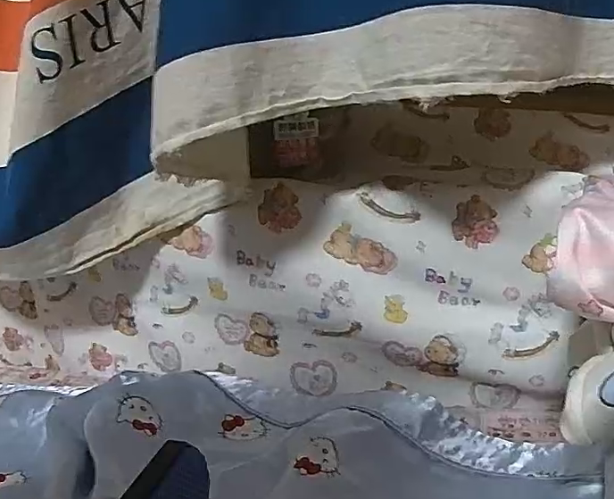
Q1. Which is at less depth: pixel (450, 483) or pixel (19, 442)? Return JSON.
A1. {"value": "pixel (450, 483)"}

Q2. Which one is closer to the lens, pixel (180, 98) or pixel (191, 219), in this image? Return JSON.
A2. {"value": "pixel (180, 98)"}

Q3. How far does pixel (406, 264) lie from the point of view of this shot in centimetres? Return JSON.
A3. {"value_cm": 35.6}

Q4. What distance separates pixel (369, 252) from the camera in centimetres? Return JSON.
A4. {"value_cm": 36.1}

Q5. Find the depth of pixel (373, 384). Measure in centimetres. Return JSON.
A5. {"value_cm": 38.8}

